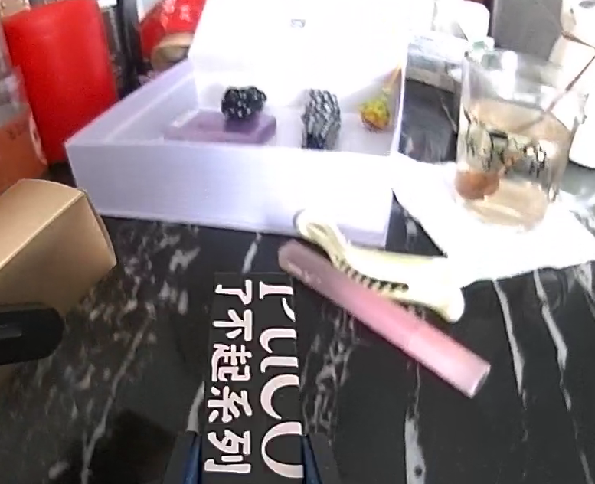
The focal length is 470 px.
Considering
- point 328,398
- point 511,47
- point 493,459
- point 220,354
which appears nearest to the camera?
point 220,354

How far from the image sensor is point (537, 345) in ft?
0.740

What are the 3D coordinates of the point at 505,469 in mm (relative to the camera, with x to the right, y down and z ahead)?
(91, 92, 169)

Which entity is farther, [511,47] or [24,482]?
[511,47]

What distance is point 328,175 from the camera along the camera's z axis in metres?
0.272

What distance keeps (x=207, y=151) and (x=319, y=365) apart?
14.6 centimetres

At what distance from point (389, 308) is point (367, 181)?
0.078 meters

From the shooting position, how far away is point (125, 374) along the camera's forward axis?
0.694 feet

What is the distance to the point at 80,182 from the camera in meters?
0.317

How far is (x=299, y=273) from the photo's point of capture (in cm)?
26.1

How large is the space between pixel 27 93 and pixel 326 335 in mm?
335

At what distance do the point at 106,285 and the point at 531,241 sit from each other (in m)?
0.278

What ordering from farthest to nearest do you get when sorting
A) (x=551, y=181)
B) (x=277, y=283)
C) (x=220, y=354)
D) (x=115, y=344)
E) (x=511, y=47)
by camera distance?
(x=511, y=47)
(x=551, y=181)
(x=115, y=344)
(x=277, y=283)
(x=220, y=354)

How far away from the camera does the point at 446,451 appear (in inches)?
7.00

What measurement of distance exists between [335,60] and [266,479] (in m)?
0.420

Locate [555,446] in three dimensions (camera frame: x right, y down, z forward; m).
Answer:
(0.120, 0.086, 0.176)

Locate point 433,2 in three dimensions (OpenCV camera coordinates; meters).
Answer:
(0.180, -0.316, 0.542)

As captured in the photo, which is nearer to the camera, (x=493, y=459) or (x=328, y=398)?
(x=493, y=459)

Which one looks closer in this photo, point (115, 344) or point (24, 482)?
point (24, 482)

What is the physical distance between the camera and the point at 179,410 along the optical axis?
0.196 meters

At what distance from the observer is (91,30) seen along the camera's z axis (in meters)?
0.366

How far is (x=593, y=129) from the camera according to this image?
0.375m

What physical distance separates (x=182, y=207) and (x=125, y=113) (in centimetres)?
12.5
